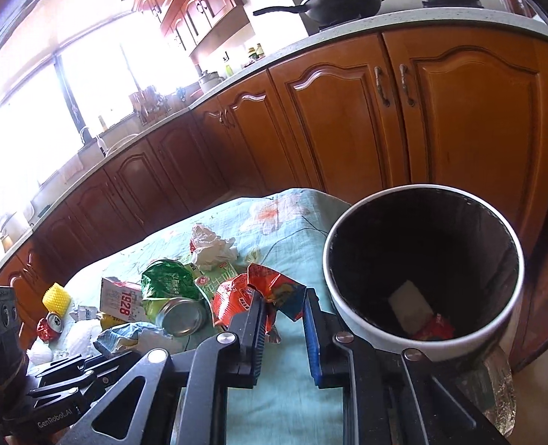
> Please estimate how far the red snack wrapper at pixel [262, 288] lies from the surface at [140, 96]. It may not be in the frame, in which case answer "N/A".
The direct distance between the red snack wrapper at pixel [262, 288] and the surface at [140, 96] works out to 1902mm.
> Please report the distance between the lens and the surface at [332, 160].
The surface at [332, 160] is at a depth of 769mm.
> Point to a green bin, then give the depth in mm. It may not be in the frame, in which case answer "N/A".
N/A
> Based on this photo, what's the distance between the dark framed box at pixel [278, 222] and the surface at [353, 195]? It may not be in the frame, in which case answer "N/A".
N/A
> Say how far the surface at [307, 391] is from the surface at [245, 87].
The 3D distance between the surface at [307, 391] and the surface at [245, 87] comes to 994mm.
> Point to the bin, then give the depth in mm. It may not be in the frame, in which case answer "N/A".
[351, 314], 145mm
